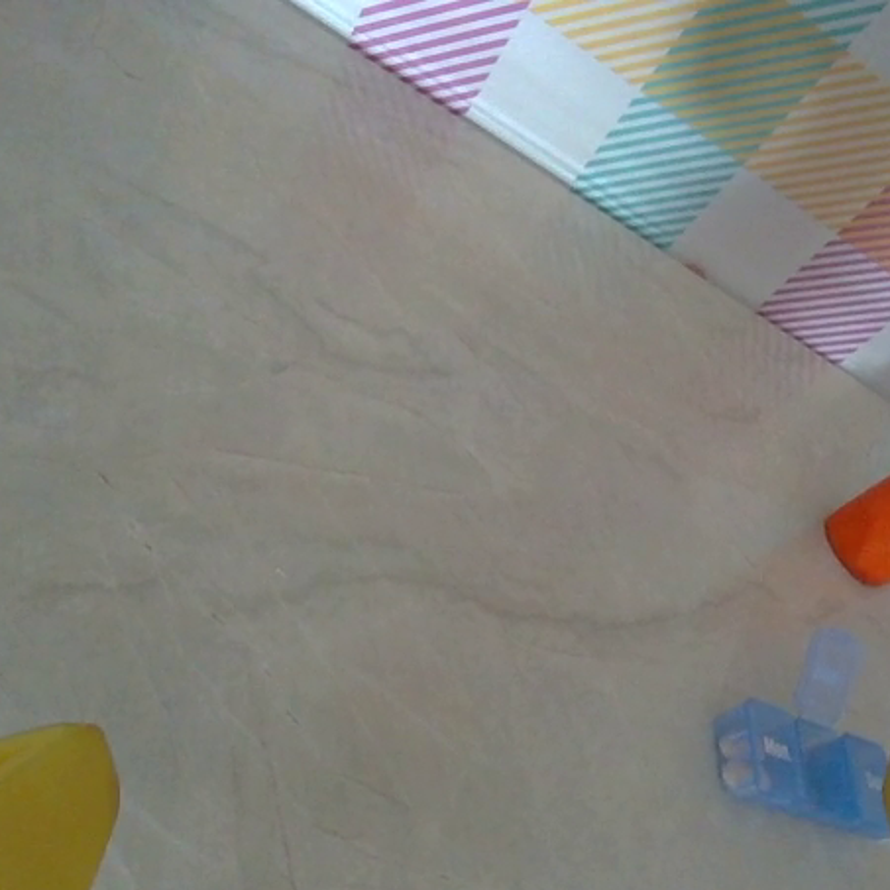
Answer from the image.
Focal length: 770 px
Along the gripper's pointing direction, the pale-blue pill box near <800, 755> lies ahead of the fingertips by 167 mm.
The lateral move that lines the hand up with the pale-blue pill box near <800, 755> is 127 mm right.
